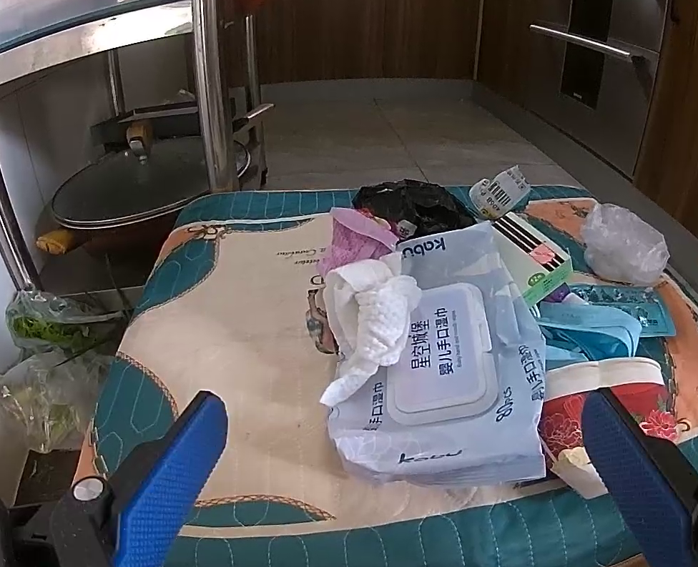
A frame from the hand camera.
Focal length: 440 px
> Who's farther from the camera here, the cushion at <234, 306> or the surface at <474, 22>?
the surface at <474, 22>
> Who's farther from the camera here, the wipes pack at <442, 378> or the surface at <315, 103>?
the surface at <315, 103>
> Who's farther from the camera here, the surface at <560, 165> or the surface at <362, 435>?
the surface at <560, 165>
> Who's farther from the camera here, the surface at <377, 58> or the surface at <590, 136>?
the surface at <377, 58>
